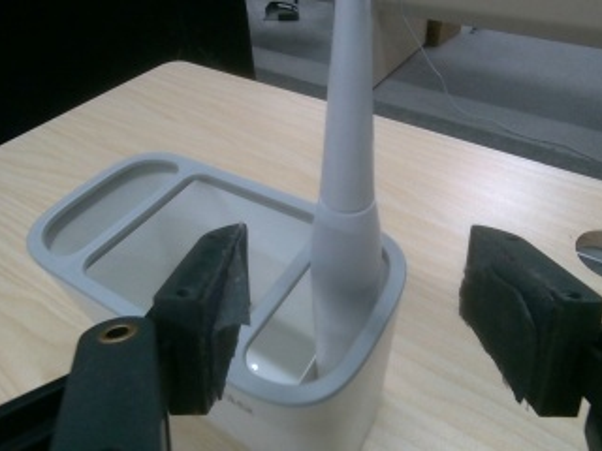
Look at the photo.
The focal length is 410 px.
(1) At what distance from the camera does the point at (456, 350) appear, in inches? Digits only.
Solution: 9.5
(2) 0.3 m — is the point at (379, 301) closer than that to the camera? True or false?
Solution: true
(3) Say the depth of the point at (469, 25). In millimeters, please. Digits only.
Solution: 1306
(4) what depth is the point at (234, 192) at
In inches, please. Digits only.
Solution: 7.5
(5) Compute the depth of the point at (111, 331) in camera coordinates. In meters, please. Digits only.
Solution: 0.066
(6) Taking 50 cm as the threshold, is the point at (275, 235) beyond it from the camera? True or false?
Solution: false
